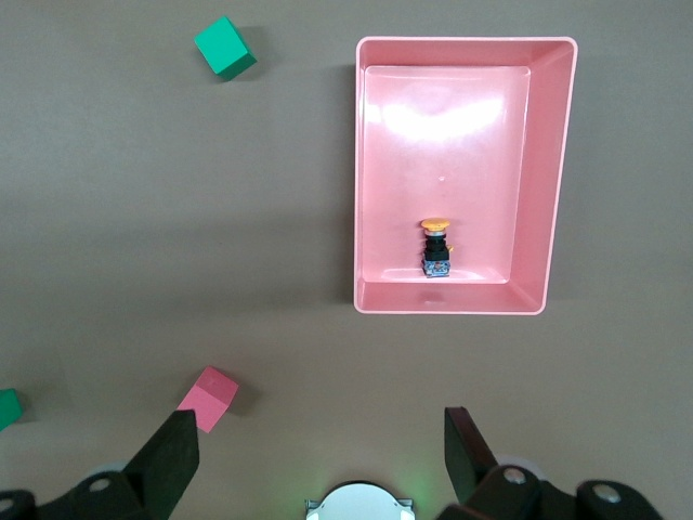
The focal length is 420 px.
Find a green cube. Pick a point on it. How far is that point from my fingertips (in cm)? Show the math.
Where the fingertips would meet: pixel (321, 414), depth ≈ 16.4 cm
Green cube: pixel (222, 46), depth ≈ 50.2 cm
Forward = object depth - fingertip depth = 50.2 - 16.4 = 33.8 cm
Right of the fingertips ≈ -14.2 cm
Down from the fingertips ≈ -32.0 cm
Straight-line distance = √(forward² + right² + down²) = √(33.8² + (-14.2)² + (-32.0)²) = 48.7 cm
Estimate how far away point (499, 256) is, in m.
0.609
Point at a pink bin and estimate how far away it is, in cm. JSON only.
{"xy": [462, 116], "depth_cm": 56.1}
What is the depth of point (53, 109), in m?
0.571
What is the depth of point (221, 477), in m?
0.724
